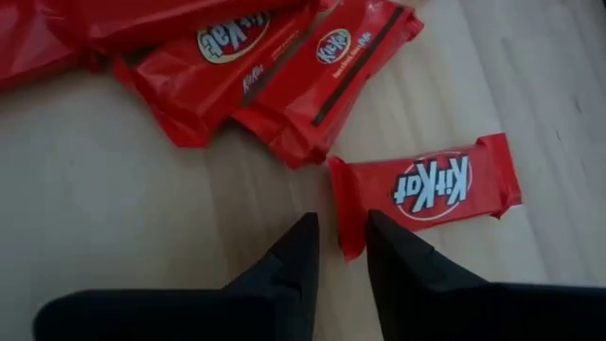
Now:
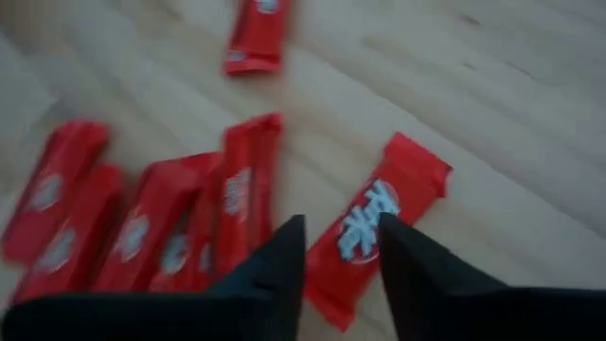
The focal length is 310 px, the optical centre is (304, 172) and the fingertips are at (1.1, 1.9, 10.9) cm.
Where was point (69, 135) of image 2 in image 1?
out of view
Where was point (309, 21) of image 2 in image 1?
out of view
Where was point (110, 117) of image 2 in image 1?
out of view
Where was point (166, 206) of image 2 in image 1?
out of view
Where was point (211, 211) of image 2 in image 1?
[294, 40]
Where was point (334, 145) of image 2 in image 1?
[435, 99]
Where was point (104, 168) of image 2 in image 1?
out of view
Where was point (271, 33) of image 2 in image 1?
out of view
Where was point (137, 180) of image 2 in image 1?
out of view
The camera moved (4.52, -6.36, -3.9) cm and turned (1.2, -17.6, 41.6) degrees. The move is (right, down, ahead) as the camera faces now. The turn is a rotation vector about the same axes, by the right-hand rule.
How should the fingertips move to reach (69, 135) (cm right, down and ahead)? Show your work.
In image 1: out of view, so can't triangulate
Estimated depth ≈ 18.4 cm
Right of the camera ≈ -14.2 cm
Down from the camera ≈ -2.2 cm
From the fingertips = (right, down, depth) − fingertips = (-14.2, -2.2, 18.4) − (1.1, 1.9, 10.9) = (-15.3, -4.1, 7.5) cm
Is that point where the fingertips would close? no
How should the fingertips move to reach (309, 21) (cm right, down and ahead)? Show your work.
In image 1: out of view, so can't triangulate
Estimated depth ≈ 18.8 cm
Right of the camera = (x − centre x) × depth / focal length = (309 − 304) × 18.8 / 310 = 0.3 cm
Down from the camera = (y − centre y) × depth / focal length = (21 − 172) × 18.8 / 310 = -9.2 cm
From the fingertips = (right, down, depth) − fingertips = (0.3, -9.2, 18.8) − (1.1, 1.9, 10.9) = (-0.8, -11.1, 7.9) cm
Is that point where the fingertips would close? no
